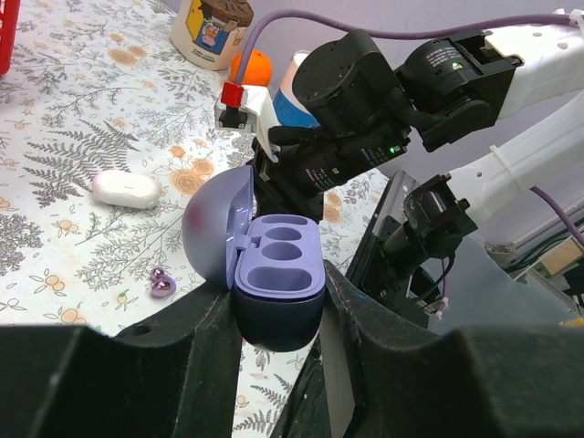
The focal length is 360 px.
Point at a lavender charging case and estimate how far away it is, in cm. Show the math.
Pixel: (266, 259)
Endpoints: (208, 181), (316, 331)
Size in the image = sqrt((316 - 208)^2 + (331 - 181)^2) = 185 px
Physical size: about 6.0 cm
Distance from the camera = focal length * physical size / size in the image = 360 * 6.0 / 185 = 11.7 cm
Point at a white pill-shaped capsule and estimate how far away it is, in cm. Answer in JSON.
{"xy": [116, 187], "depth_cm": 36.7}
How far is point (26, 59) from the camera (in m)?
0.45
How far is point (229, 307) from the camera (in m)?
0.10
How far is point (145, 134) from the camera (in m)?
0.47
